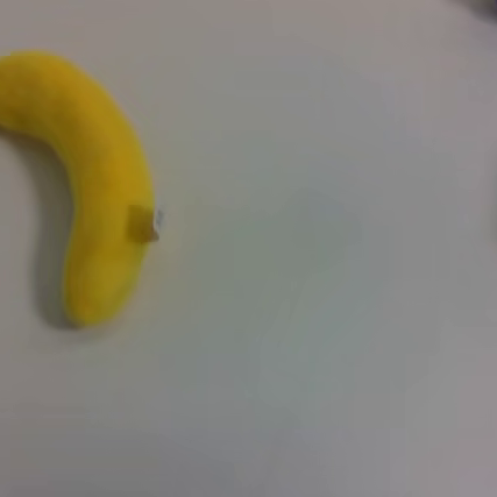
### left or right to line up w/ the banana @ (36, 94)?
Left

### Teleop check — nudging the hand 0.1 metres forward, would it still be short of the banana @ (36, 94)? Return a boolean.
True

